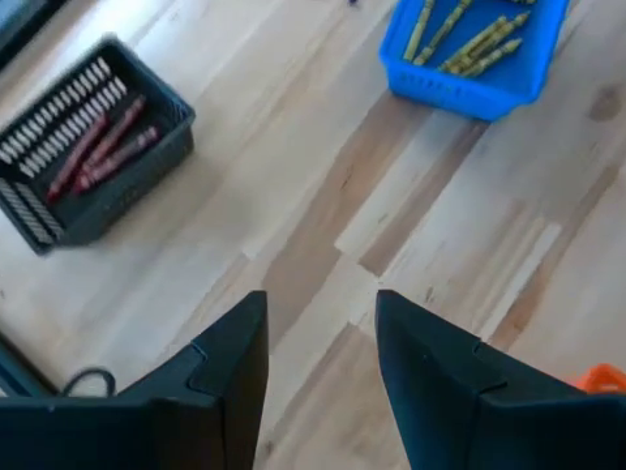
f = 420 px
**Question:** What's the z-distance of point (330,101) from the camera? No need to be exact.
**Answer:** 37 cm.

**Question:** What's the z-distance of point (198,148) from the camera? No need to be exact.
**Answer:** 36 cm.

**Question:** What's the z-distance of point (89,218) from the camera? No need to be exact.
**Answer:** 30 cm.

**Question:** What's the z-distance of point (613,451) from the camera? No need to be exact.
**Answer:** 4 cm.

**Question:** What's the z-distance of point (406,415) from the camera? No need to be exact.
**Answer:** 9 cm.

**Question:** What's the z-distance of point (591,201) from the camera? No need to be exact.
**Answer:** 33 cm.

